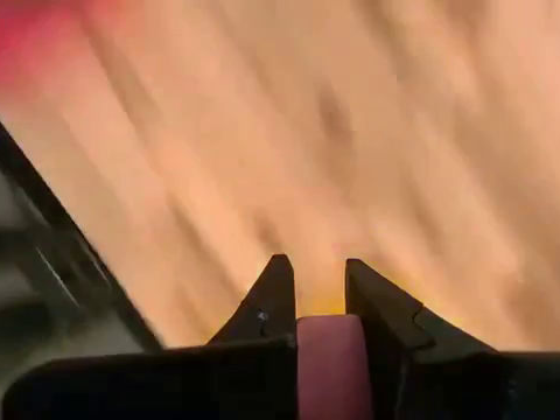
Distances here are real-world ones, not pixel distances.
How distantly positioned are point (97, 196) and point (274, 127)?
0.18m

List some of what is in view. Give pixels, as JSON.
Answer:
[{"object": "small pink rectangular block", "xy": [330, 362]}]

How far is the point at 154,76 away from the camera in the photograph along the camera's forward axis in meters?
0.34

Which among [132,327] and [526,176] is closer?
[526,176]

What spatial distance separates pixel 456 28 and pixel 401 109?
7.5 centimetres

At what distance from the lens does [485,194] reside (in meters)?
0.30

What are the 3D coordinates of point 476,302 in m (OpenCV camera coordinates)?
(0.169, 0.080, 0.315)

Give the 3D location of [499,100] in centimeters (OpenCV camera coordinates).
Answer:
(17.7, -8.8, 29.2)

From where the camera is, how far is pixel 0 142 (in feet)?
1.23

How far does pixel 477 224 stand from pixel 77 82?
0.38 metres

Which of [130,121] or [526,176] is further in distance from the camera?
[130,121]

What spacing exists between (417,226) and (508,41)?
0.534 feet

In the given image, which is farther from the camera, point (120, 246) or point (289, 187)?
point (120, 246)

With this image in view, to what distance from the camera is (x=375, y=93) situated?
309mm

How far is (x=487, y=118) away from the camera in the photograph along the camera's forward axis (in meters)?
0.30

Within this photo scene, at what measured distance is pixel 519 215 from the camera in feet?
0.99

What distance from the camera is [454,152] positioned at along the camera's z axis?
0.30 metres

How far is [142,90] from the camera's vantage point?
1.127ft
